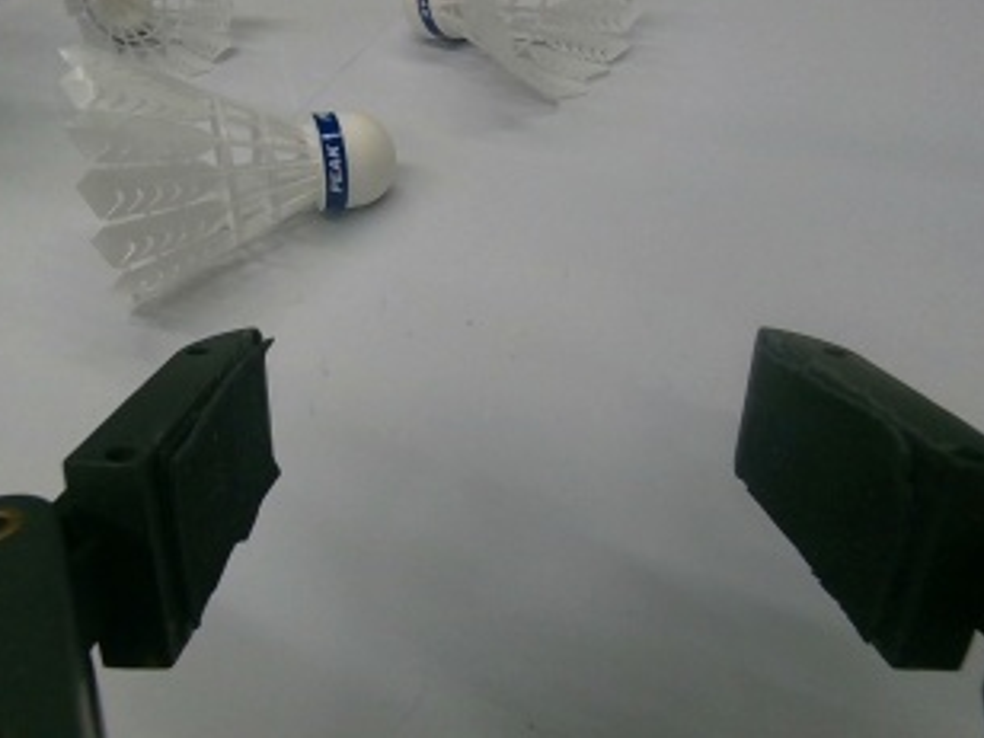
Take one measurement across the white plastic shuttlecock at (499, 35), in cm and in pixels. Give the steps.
Actual span ≈ 6.6 cm
Edges: (429, 35), (621, 35)
Span in the image = 621 − 429 = 192 px
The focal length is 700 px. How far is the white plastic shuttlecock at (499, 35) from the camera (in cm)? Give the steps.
Distance from the camera = focal length × actual span / span in the image = 700 × 6.6 / 192 = 24.1 cm
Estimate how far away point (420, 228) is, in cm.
18.8
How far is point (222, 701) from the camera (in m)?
0.116
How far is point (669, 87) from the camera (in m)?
0.214
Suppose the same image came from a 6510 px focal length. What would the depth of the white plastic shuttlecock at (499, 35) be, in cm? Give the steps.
Distance from the camera = focal length × actual span / span in the image = 6510 × 6.6 / 192 = 223.8 cm
